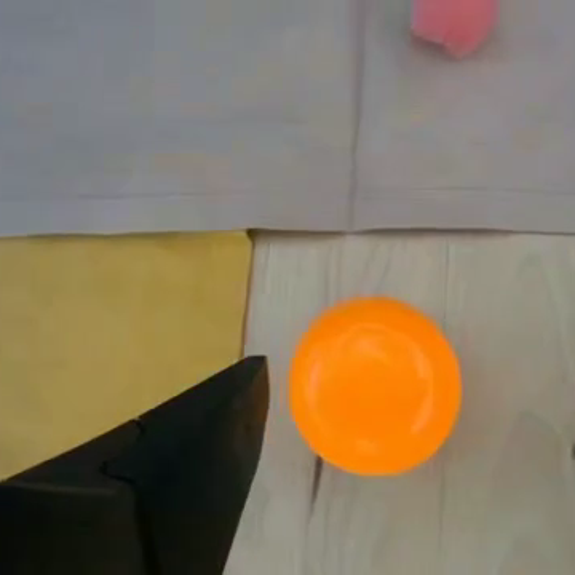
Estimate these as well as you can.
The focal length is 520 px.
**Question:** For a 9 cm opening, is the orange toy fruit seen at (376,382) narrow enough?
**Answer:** yes

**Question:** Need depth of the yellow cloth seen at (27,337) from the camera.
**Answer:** approx. 17.4 cm

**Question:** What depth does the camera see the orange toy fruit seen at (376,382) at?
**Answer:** approx. 13.7 cm

